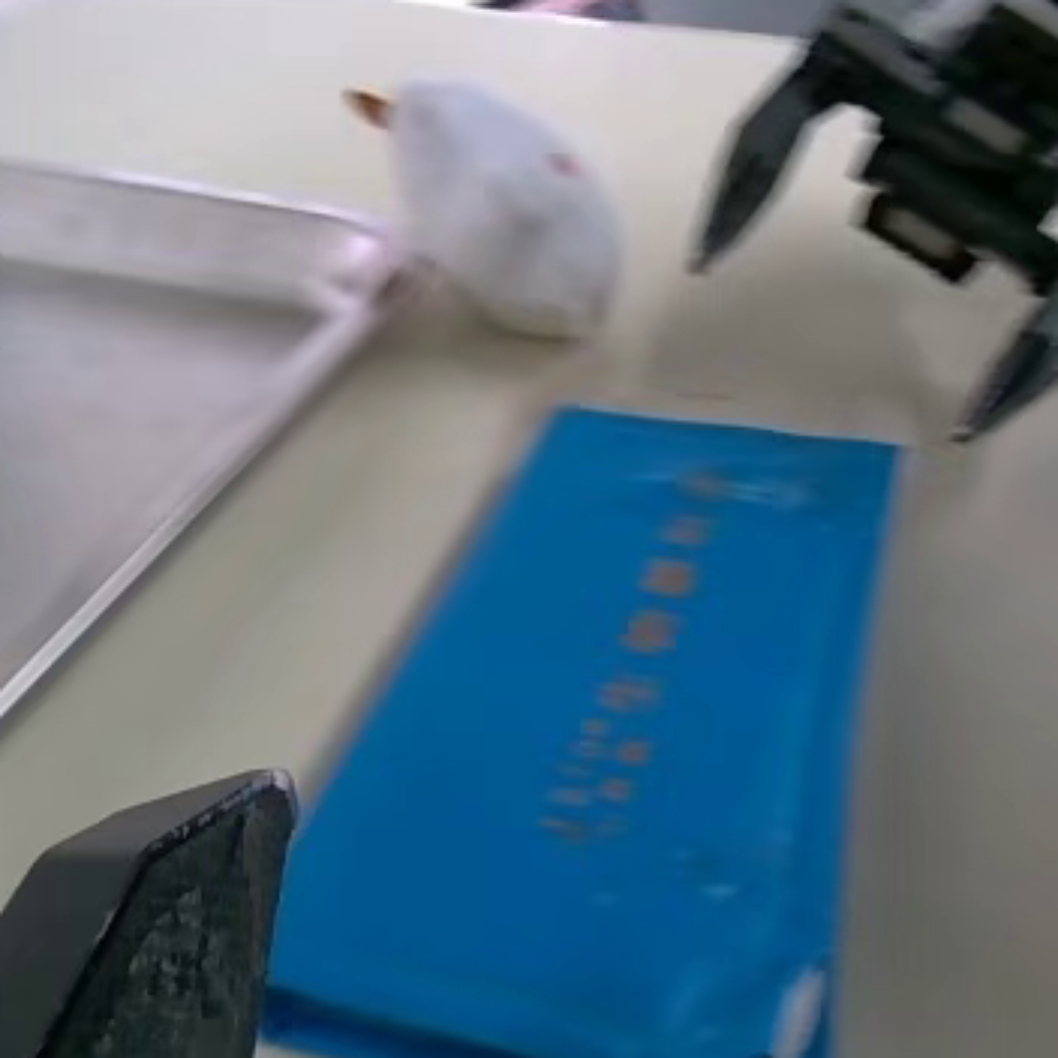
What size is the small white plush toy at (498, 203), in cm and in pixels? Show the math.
Physical size ≈ 8.0 cm
Endpoints: (390, 100), (607, 308)
Size in the image = √((607 − 390)² + (308 − 100)²) = 301 px
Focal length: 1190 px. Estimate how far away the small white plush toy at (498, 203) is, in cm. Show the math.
Distance = focal length × physical size / size in the image = 1190 × 8.0 / 301 = 31.6 cm
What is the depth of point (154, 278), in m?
0.382
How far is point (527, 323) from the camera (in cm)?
34.0
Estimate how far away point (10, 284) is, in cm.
38.1
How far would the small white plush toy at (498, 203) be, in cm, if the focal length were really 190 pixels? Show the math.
Distance = focal length × physical size / size in the image = 190 × 8.0 / 301 = 5.0 cm
